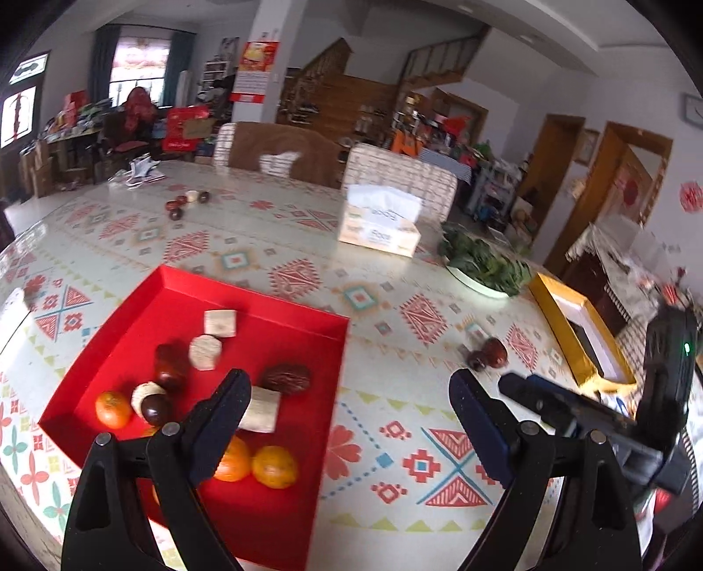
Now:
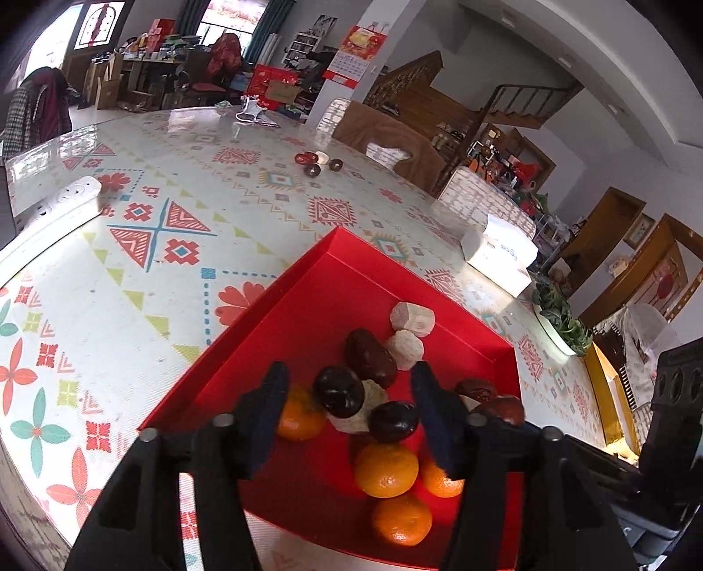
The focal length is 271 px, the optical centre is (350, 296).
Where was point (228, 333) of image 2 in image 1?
[75, 366]
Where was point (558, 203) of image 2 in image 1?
[502, 146]
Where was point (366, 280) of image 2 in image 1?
[194, 300]
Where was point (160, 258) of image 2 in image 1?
[61, 330]
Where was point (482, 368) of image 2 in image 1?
[320, 350]
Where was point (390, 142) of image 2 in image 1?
[281, 148]
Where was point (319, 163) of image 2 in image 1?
[186, 203]
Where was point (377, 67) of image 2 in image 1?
[279, 74]
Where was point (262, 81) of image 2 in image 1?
[177, 124]
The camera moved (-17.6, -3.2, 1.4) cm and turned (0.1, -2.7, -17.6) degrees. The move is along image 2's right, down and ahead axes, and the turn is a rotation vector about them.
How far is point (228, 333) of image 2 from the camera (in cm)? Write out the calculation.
Same point in image 1: (75, 366)
Lens distortion: too large to triangulate
Estimated depth ≈ 13.1 cm
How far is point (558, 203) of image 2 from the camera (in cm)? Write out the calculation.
Same point in image 1: (502, 146)
Lens distortion: too large to triangulate
Estimated depth ≈ 355.0 cm
